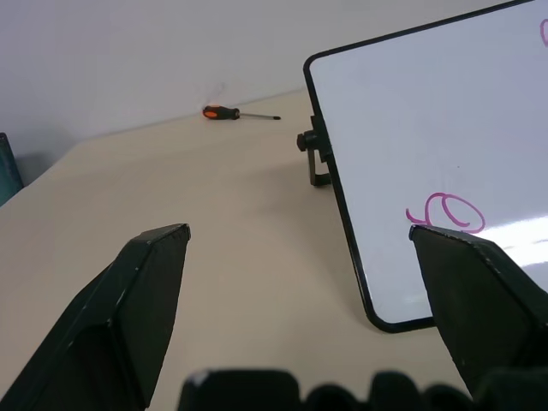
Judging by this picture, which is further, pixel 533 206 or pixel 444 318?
pixel 533 206

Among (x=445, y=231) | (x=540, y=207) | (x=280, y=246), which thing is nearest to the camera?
(x=445, y=231)

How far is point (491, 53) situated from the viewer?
227 millimetres

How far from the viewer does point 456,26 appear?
240 millimetres

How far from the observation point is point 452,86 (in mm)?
223

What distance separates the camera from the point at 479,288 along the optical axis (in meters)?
0.071

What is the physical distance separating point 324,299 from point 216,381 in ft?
0.559

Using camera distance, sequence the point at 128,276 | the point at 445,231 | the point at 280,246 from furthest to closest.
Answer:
the point at 280,246 → the point at 445,231 → the point at 128,276

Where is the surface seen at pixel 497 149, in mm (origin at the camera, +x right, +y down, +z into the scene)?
(137, -36, 203)

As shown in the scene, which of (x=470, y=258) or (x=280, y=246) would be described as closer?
(x=470, y=258)

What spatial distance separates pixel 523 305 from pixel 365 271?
0.435 feet

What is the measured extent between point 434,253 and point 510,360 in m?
0.032

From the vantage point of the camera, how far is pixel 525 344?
0.198 ft

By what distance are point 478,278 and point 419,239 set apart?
0.029 metres

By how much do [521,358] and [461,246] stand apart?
0.081 feet

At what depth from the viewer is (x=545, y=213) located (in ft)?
0.608

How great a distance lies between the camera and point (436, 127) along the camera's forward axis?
0.215m

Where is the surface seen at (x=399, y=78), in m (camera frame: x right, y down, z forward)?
(0.088, -0.090, 0.233)

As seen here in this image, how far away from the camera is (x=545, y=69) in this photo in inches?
8.52

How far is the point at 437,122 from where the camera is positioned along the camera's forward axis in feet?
0.710

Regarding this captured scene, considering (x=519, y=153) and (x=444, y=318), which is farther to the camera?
(x=519, y=153)

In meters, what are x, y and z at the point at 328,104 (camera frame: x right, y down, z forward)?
(0.038, -0.072, 0.235)
